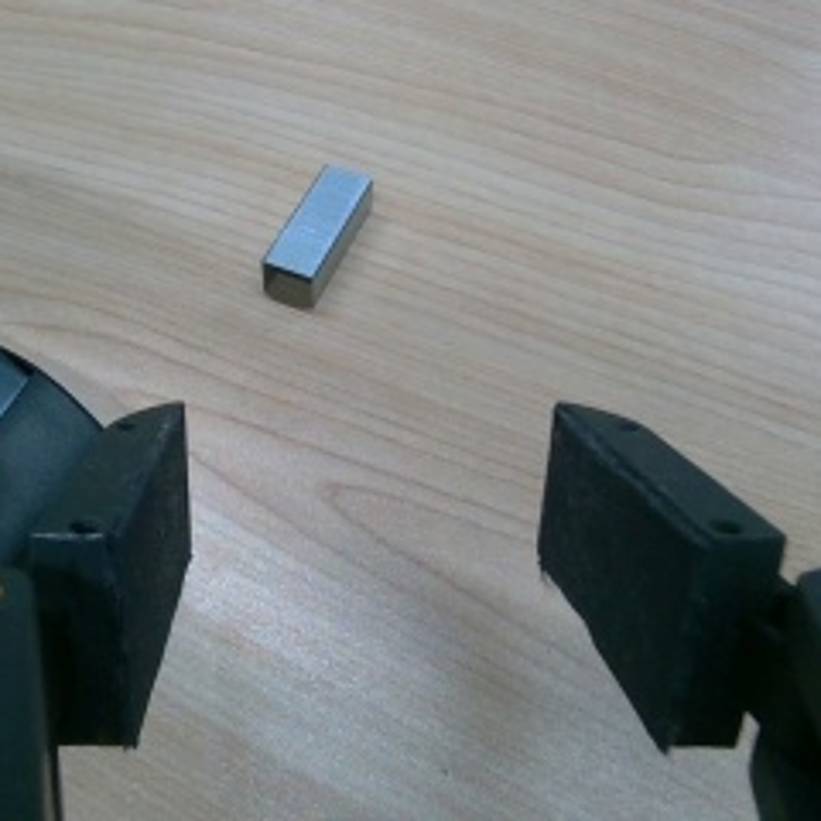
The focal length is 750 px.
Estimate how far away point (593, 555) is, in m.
0.086
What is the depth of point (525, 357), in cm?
16.0
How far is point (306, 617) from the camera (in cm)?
13.1
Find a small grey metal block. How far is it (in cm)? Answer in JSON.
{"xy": [306, 251], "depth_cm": 16.5}
